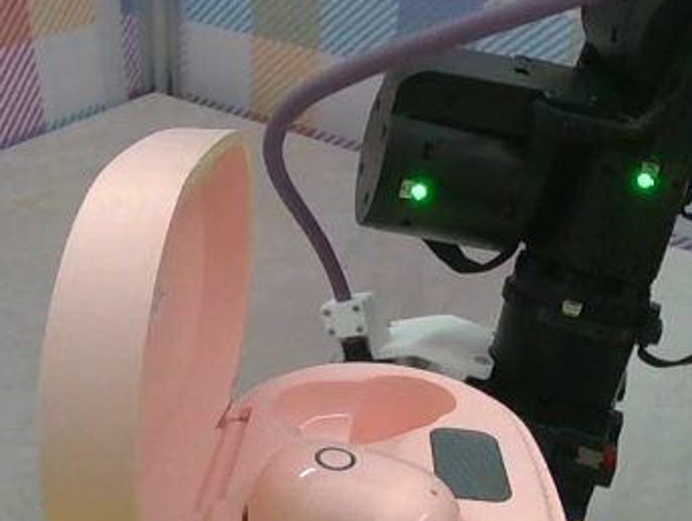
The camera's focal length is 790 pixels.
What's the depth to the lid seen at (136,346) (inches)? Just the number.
2.2
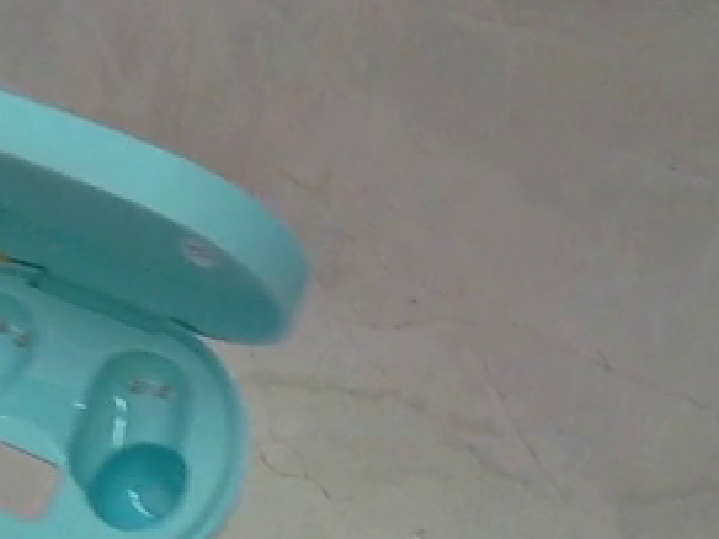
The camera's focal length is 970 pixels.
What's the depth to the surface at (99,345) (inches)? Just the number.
5.3
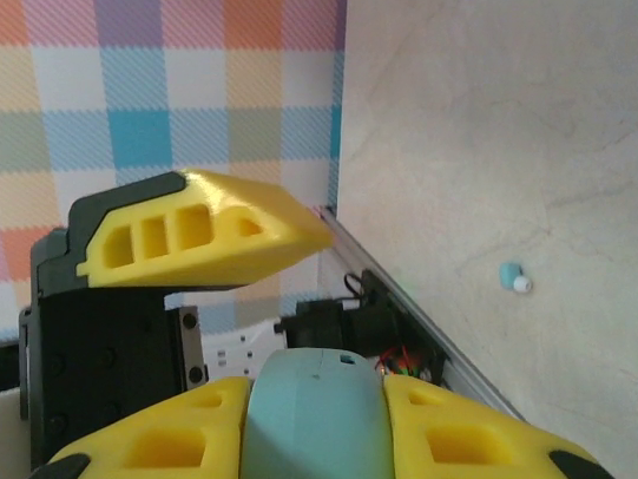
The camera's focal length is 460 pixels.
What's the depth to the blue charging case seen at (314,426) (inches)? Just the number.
2.8
